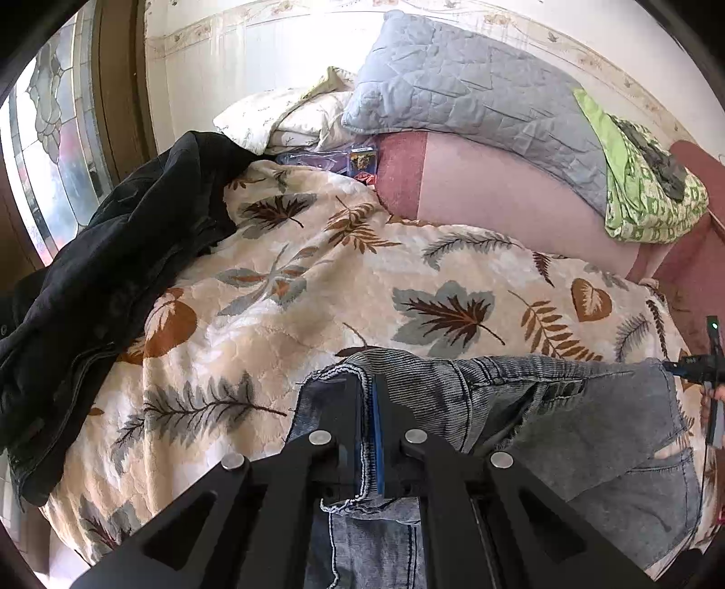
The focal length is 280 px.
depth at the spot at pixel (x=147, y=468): 17 centimetres
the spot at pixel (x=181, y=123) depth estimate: 68 centimetres
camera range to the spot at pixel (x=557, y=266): 47 centimetres
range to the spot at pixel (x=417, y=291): 38 centimetres
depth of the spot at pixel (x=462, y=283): 40 centimetres
